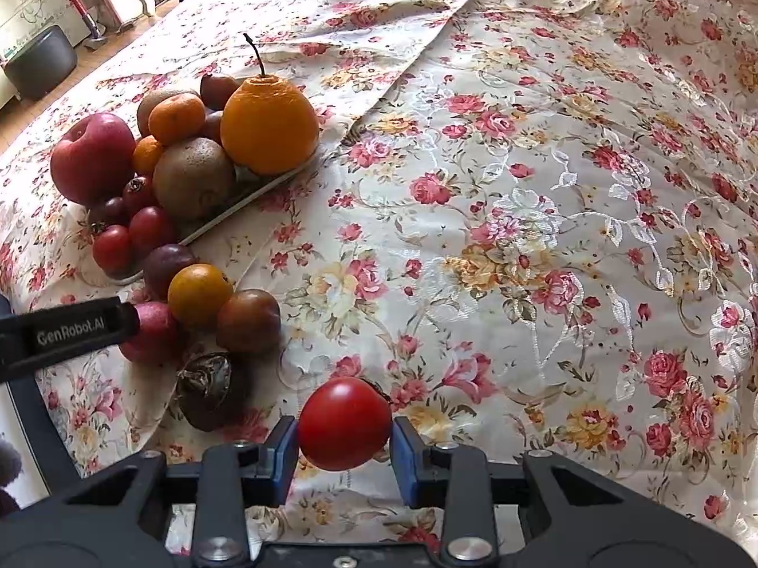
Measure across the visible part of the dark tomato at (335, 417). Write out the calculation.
Real size ≈ 2.7 cm
Edges: (312, 394), (373, 455)
Apparent size = √((373 - 312)² + (455 - 394)²) = 86 px
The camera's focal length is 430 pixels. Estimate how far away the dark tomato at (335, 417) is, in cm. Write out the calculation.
Depth = focal length × real size / apparent size = 430 × 2.7 / 86 = 13.5 cm
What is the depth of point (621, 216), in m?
0.21
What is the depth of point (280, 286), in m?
0.24
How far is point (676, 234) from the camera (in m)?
0.20
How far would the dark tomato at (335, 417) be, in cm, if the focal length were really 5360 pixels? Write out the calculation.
Depth = focal length × real size / apparent size = 5360 × 2.7 / 86 = 168.3 cm
